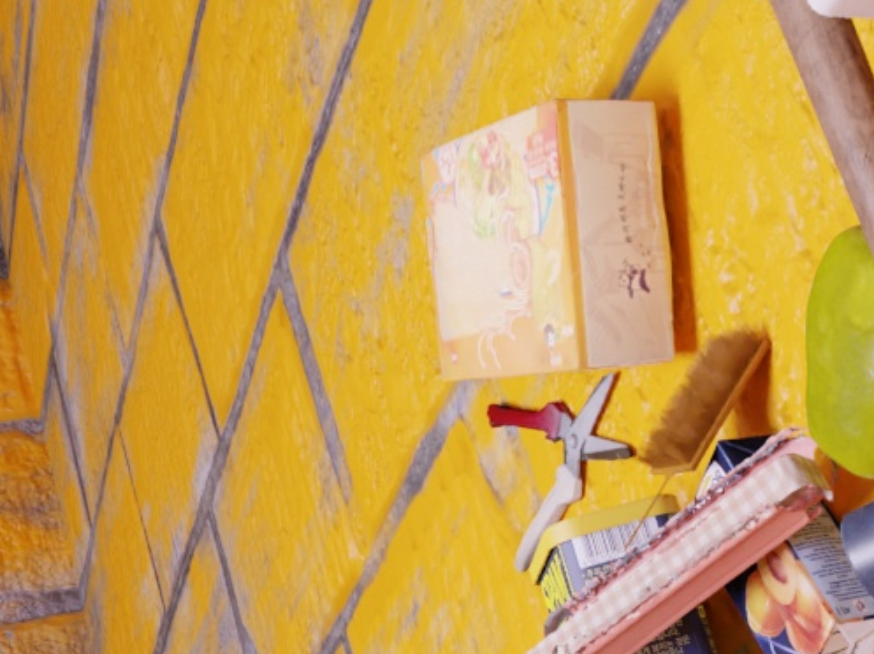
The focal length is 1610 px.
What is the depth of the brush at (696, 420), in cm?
83.2
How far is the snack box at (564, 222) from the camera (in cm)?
94.9
